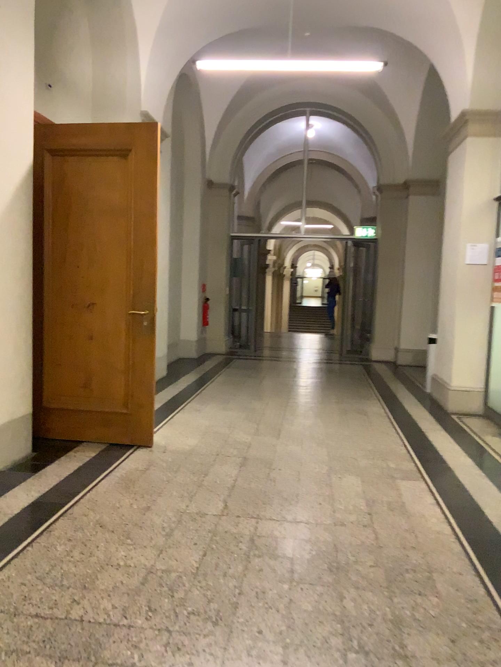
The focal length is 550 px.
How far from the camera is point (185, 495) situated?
3148 mm

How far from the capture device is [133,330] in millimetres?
4117

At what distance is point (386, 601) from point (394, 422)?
9.54 ft

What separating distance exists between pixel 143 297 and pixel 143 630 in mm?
2532

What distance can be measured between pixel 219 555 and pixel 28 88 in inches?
121

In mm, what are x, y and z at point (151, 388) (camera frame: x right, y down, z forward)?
(-737, 467, 4164)

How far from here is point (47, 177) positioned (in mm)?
4156

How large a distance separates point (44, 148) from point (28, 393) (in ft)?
5.97

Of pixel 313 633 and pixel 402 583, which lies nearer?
pixel 313 633

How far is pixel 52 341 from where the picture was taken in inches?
166

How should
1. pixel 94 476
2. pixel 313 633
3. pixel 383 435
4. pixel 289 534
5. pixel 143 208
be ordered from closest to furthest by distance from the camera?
pixel 313 633, pixel 289 534, pixel 94 476, pixel 143 208, pixel 383 435

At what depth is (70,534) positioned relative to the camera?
2621mm

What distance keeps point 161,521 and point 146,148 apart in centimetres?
258

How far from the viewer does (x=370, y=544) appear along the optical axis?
2625mm

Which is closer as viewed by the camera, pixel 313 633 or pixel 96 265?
pixel 313 633

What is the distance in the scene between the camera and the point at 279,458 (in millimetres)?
3869

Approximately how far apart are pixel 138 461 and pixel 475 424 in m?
2.94

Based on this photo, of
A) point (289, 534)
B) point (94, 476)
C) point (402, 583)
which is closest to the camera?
point (402, 583)

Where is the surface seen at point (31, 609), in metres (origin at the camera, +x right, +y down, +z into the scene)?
(-0.79, 1.03, 2.01)

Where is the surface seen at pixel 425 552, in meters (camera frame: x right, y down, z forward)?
(0.81, 1.05, 2.57)

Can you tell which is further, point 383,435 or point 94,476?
point 383,435

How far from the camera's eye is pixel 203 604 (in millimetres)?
2090

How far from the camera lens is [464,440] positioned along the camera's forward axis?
440cm
